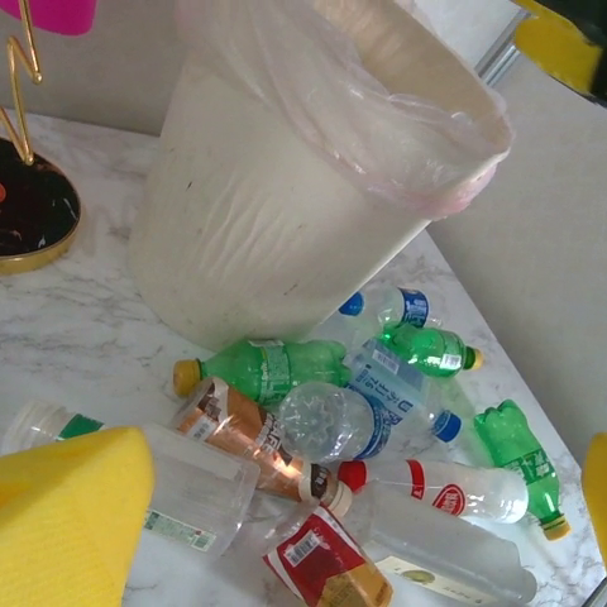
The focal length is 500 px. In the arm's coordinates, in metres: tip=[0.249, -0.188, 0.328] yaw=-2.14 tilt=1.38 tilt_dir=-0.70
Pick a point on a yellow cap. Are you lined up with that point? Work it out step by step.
Yellow cap: at (185, 369)
Where the gripper would land if it went straight down: below the image
Error right in the image ≈ 0.005 m
Error up in the image ≈ 0.212 m
Image right, in the arm's axes = (cos(yaw), sin(yaw)) = (cos(-2.14), sin(-2.14)) = (-0.539, -0.842)
Image up, in the arm's axes = (-sin(yaw), cos(yaw)) = (0.842, -0.539)
Move = error right × image right + error up × image up = 0.005 × (-0.539, -0.842) + 0.212 × (0.842, -0.539) = (0.176, -0.118) m
Goal = tip + move = (0.249, -0.188) + (0.176, -0.118) = (0.425, -0.306) m
Length of the move = √(0.176² + (-0.118)²) = 0.212 m
Lined up (within 0.02 m)? 0.212 ≥ 0.02, so no
